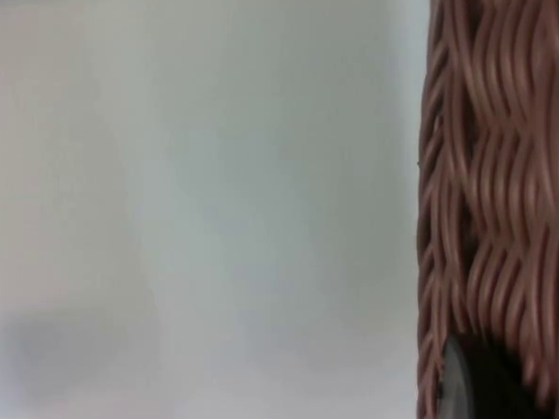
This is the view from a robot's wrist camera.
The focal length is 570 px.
The surface at (507, 390) from the surface at (62, 259), distance?
19.6 centimeters
What's the distance from my viewpoint to the surface at (507, 390)?
9.0 centimeters
I want to know how far the surface at (413, 213) is from the camera.
31.9 centimeters
In terms of distance to the camera, which is greater: the surface at (143, 252) or the surface at (380, 321)?
the surface at (380, 321)
how far away is the surface at (209, 342) from the camera in this shot
27.0 centimeters
So which is further, the surface at (62, 259) or the surface at (326, 75)?
the surface at (326, 75)
Distance between the surface at (380, 321) and the surface at (326, 75) please
13.4 centimeters
